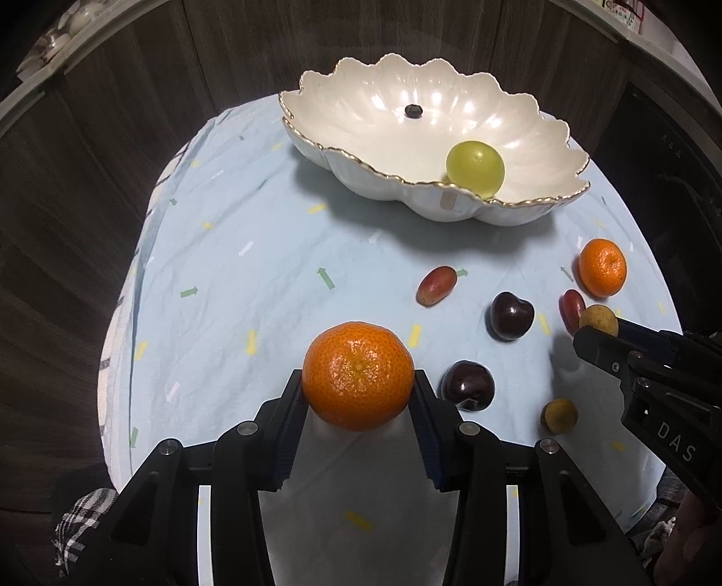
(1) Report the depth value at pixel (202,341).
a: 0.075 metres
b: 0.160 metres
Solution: b
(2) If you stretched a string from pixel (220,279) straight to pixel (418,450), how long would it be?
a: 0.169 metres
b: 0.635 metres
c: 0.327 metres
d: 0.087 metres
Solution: a
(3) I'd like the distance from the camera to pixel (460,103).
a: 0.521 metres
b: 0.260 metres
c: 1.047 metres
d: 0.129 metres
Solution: b
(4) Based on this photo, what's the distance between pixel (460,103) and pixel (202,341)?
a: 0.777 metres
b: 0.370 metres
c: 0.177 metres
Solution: b
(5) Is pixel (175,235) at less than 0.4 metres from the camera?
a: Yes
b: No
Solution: a
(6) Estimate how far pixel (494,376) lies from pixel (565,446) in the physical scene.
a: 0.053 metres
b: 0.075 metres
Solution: b
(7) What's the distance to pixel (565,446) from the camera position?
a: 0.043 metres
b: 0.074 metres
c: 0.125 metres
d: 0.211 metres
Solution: c
